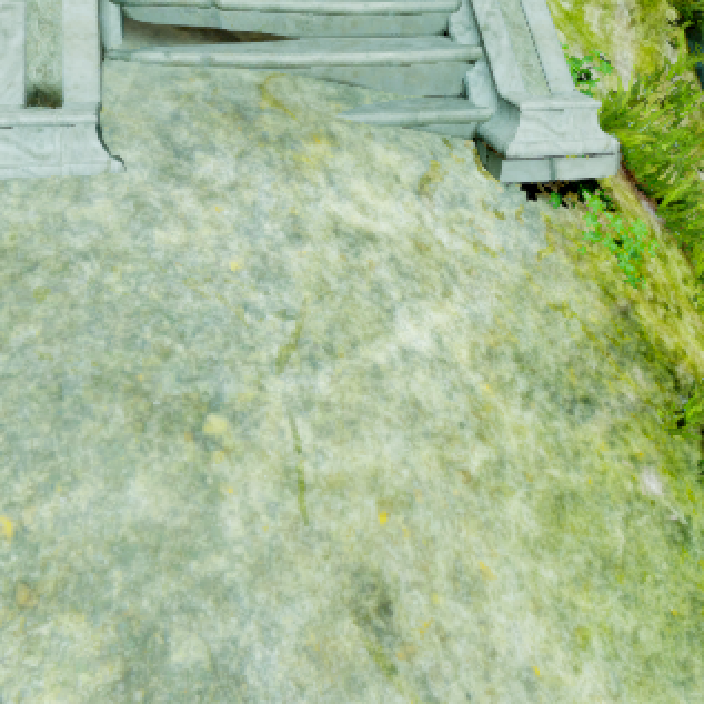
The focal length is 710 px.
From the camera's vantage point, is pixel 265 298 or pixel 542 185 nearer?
pixel 265 298

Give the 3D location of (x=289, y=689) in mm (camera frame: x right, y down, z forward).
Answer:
(-176, 1049, 2448)

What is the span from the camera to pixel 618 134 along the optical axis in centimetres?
439

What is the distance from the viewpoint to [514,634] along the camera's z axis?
8.98 ft

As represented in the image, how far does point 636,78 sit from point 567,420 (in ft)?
11.0

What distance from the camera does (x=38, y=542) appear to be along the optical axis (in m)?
2.47

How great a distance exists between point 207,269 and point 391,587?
1.48m

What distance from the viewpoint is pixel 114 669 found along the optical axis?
93.2 inches

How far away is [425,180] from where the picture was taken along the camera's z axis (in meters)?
3.73

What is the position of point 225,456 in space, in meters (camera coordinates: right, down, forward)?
(-0.44, 0.36, 2.73)

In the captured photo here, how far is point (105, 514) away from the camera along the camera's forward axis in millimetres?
2552

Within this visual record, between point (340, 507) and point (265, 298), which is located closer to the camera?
point (340, 507)

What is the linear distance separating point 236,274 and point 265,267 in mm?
132

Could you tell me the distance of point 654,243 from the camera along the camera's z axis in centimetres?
407

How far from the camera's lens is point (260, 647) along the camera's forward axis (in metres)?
2.48

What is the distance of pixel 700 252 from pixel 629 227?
896 millimetres

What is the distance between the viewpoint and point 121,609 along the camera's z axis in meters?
2.44

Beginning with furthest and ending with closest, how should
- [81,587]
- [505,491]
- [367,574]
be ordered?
[505,491] > [367,574] > [81,587]

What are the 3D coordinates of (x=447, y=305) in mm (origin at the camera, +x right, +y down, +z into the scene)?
(471, -238, 3379)

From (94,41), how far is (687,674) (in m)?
3.91

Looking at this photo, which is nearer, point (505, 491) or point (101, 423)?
point (101, 423)

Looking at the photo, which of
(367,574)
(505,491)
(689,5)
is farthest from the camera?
(689,5)

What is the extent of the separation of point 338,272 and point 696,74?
3.96 m
